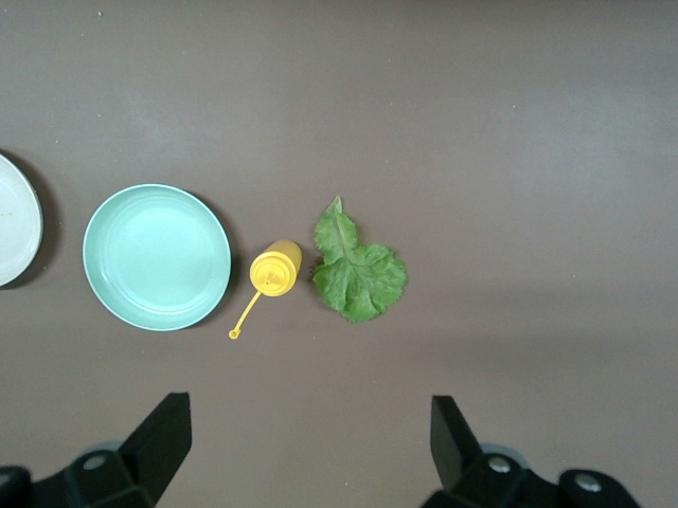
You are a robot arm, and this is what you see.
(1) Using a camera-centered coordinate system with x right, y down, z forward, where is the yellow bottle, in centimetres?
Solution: (-6.8, 1.5, 41.1)
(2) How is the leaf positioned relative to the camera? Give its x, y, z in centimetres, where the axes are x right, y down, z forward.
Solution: (2.7, 3.3, 55.5)
